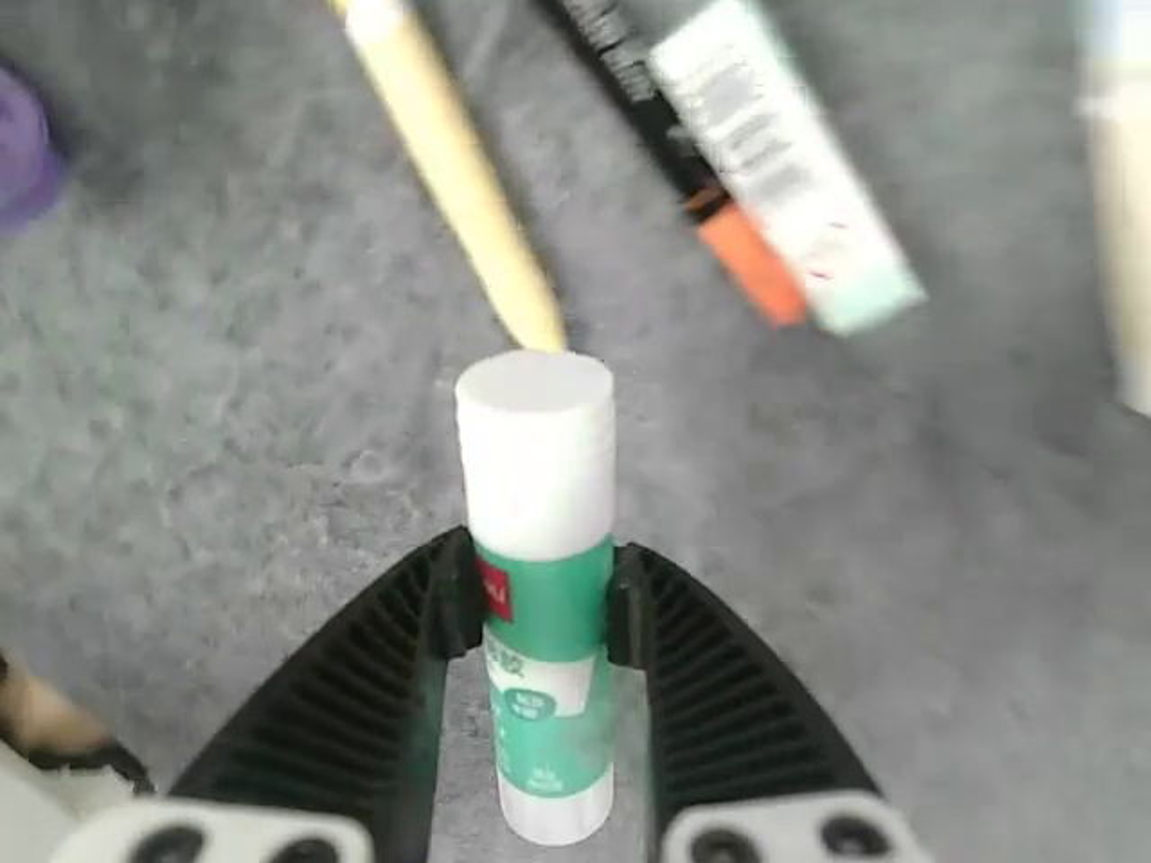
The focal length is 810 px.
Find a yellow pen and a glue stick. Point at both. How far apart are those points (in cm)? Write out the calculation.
Yellow pen: at (405, 67), depth ~ 14.1 cm
Glue stick: at (533, 412), depth ~ 10.7 cm
Offset in the image plane ~ 6.5 cm
Depth offset = 14.1 - 10.7 = 3.4 cm
Distance = sqrt(offset in the image plane**2 + depth offset**2) = sqrt(6.5**2 + 3.4**2) = 7.3 cm
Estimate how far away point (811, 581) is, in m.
0.20
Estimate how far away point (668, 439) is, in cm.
18.4
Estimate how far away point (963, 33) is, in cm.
14.1
